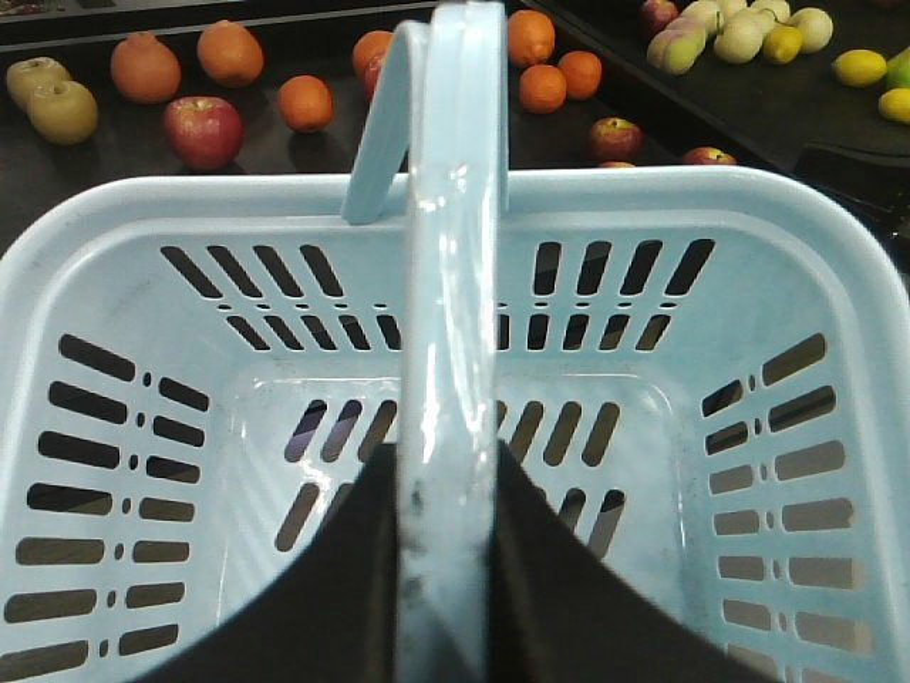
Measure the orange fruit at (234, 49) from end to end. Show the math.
Actual span ~ 8.7 cm
Edge pixels: (209, 75), (251, 33)
Span in the image = sqrt((251 - 209)**2 + (75 - 33)**2) = 59 px
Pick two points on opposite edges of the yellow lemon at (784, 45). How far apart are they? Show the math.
Actual span ~ 6.2 cm
Edge pixels: (766, 39), (799, 50)
Span in the image = sqrt((799 - 766)**2 + (50 - 39)**2) = 35 px
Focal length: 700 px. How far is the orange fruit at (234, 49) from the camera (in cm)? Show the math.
Distance from the camera = focal length * actual span / span in the image = 700 * 8.7 / 59 = 103.2 cm
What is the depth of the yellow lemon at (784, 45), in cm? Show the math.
Distance from the camera = focal length * actual span / span in the image = 700 * 6.2 / 35 = 124.0 cm
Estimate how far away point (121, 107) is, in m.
1.00
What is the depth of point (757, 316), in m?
0.25
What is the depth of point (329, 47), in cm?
116.0
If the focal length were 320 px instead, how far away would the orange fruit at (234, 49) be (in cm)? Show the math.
Distance from the camera = focal length * actual span / span in the image = 320 * 8.7 / 59 = 47.2 cm
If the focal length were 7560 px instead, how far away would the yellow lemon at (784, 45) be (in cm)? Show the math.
Distance from the camera = focal length * actual span / span in the image = 7560 * 6.2 / 35 = 1339.2 cm
